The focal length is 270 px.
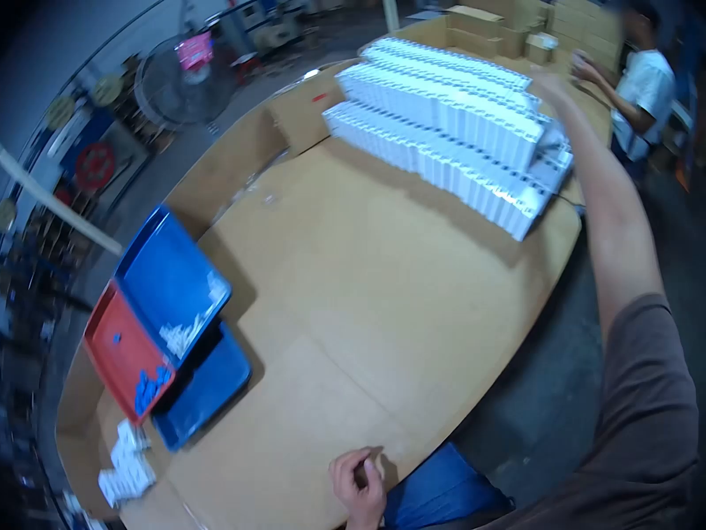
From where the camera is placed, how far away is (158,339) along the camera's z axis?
498 millimetres

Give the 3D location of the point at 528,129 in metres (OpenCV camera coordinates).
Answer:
(0.315, -0.249, 0.372)

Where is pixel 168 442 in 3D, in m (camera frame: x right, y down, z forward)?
(-0.439, 0.411, 0.424)

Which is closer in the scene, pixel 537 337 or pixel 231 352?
pixel 231 352

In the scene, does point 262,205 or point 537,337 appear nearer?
point 262,205

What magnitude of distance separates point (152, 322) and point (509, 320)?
76.2 centimetres

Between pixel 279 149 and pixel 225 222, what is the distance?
0.821 feet

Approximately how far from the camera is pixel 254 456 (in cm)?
42.0

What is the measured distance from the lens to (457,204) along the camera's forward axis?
1.742ft

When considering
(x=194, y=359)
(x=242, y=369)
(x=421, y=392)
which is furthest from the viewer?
(x=194, y=359)

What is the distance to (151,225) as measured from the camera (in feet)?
1.747

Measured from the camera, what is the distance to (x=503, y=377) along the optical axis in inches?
34.21

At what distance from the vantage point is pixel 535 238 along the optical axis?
0.459m

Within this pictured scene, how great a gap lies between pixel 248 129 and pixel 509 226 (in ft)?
2.152

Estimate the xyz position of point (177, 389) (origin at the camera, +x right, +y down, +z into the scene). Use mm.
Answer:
(-450, 310, 533)

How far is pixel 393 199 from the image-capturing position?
573 millimetres

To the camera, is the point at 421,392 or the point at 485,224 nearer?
the point at 421,392

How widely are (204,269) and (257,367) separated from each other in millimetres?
233

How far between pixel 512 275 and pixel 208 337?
0.650 metres

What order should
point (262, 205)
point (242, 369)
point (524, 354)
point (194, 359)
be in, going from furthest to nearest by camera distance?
point (524, 354)
point (262, 205)
point (194, 359)
point (242, 369)

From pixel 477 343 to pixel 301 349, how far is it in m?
0.326

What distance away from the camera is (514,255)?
1.499 feet

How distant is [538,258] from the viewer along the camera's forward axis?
0.445 m
